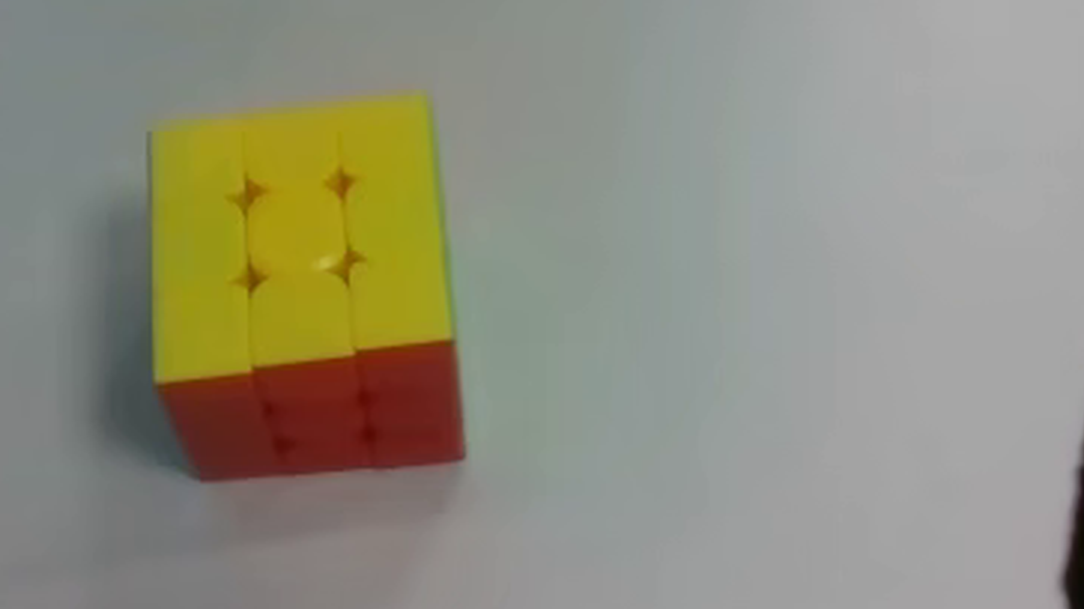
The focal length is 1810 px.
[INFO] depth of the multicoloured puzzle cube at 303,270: 25.1 centimeters
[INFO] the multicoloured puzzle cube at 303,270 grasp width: 4.1 centimeters
